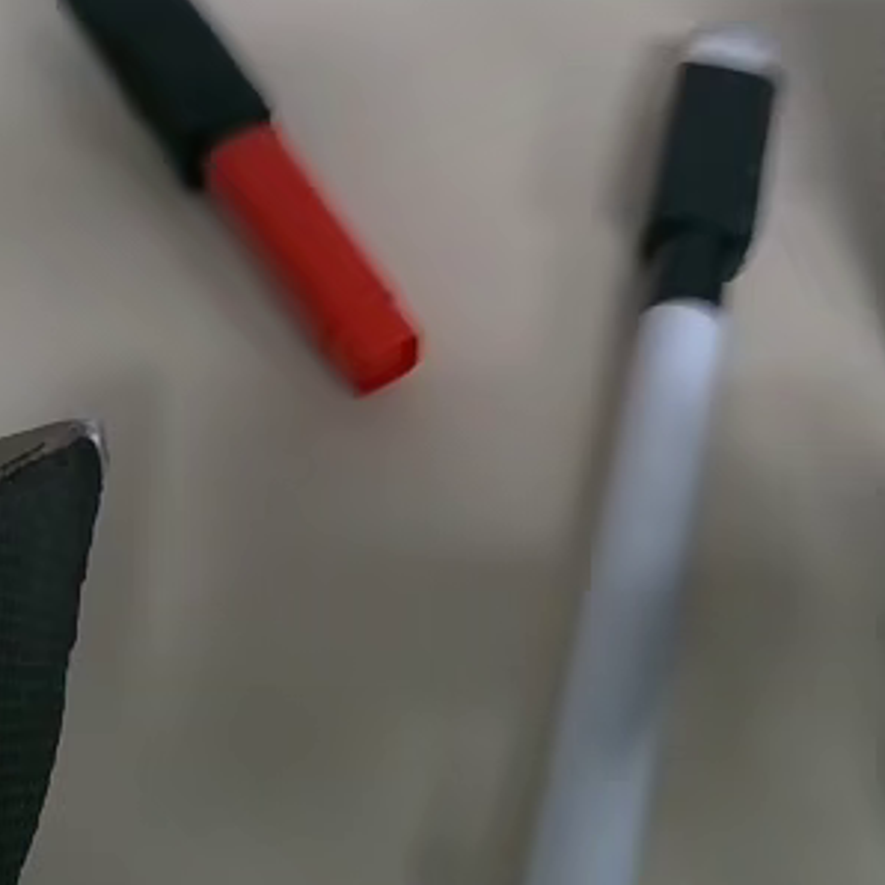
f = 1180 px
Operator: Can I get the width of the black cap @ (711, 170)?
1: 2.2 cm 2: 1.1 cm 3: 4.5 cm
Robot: 2
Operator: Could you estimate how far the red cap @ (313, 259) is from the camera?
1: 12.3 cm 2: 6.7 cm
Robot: 1
